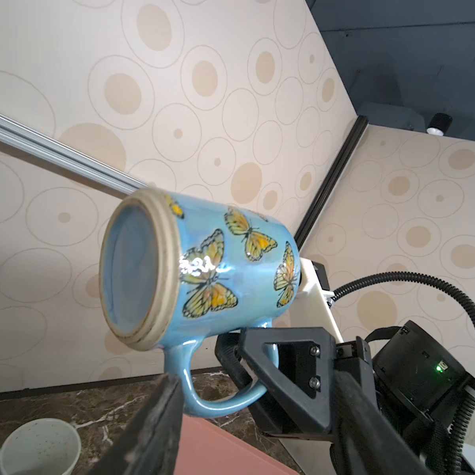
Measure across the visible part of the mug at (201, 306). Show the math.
Actual size ~ 11.6 cm
Opposite edges: (100, 279), (270, 326)
Size in the image = sqrt((270 - 100)**2 + (326 - 279)**2) = 176 px
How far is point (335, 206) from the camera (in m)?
0.899
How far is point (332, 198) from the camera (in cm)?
91.4
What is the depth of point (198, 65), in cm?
50.4
